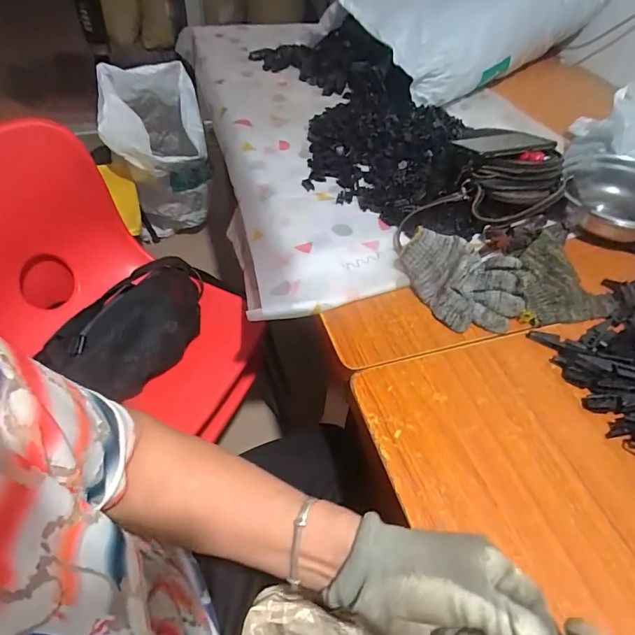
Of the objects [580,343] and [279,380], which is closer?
[580,343]

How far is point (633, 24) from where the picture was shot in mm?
1078

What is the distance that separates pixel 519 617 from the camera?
0.270m

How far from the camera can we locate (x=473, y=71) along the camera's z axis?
93.7cm

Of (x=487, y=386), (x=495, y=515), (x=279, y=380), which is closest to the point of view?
(x=495, y=515)

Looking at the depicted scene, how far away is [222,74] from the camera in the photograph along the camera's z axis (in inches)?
39.95

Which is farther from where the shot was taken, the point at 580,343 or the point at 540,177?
the point at 540,177

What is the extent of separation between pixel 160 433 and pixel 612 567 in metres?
0.406

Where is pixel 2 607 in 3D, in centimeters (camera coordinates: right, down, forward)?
(-13.3, 12.2, 18.4)

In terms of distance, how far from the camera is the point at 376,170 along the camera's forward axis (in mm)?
763

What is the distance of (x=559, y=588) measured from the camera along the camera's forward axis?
0.369 metres

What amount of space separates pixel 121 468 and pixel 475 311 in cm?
42.3

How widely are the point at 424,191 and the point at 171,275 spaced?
430 millimetres

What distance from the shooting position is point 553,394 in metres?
0.492

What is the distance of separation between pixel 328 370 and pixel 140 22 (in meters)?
2.388

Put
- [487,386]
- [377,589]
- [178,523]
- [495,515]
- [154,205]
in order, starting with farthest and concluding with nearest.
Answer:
[154,205] > [487,386] > [495,515] > [178,523] > [377,589]

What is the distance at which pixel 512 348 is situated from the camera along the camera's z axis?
530 millimetres

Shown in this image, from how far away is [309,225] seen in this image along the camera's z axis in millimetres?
638

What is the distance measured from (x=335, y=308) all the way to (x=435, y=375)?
14.6 centimetres

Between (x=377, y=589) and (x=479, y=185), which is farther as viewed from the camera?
(x=479, y=185)

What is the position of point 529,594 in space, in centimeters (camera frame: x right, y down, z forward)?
(14.3, 18.7, 29.5)

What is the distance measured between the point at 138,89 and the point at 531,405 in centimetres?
116.3

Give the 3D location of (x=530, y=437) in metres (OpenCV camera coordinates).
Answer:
(0.222, 0.125, 0.455)
